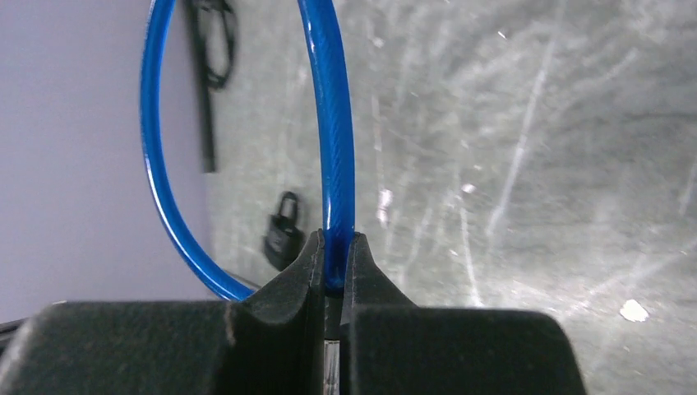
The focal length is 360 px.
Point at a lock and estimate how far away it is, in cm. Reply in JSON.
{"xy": [283, 239], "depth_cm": 40.1}
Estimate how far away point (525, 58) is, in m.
0.198
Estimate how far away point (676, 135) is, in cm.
15.1
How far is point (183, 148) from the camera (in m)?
0.694
